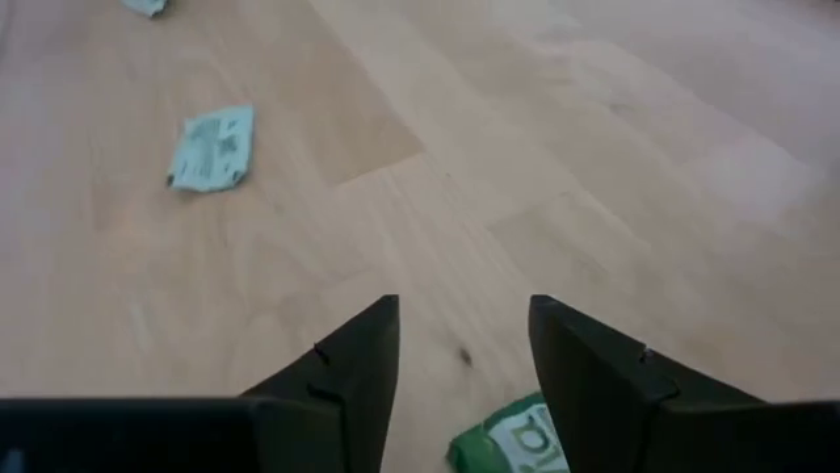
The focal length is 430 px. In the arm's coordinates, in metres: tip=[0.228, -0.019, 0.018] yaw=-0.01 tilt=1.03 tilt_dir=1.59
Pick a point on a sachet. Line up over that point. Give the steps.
Sachet: pixel (515, 442)
Where the gripper would land: (458, 367)
Gap right in the picture ≈ 0.015 m
Gap up in the picture ≈ -0.024 m
Picture right, in the arm's axes = (cos(yaw), sin(yaw)) = (cos(-0.01), sin(-0.01)) = (1.000, -0.010)
Picture up, in the arm's axes = (-sin(yaw), cos(yaw)) = (0.010, 1.000)
Move = gap right × picture right + gap up × picture up = 0.015 × (1.000, -0.010) + (-0.024) × (0.010, 1.000) = (0.015, -0.024) m
New position = tip + move = (0.228, -0.019) + (0.015, -0.024) = (0.243, -0.043) m
Length of the move = √(0.015² + (-0.024)²) = 0.028 m
Lined up already (within 0.02 m)? 0.028 ≥ 0.02, so no
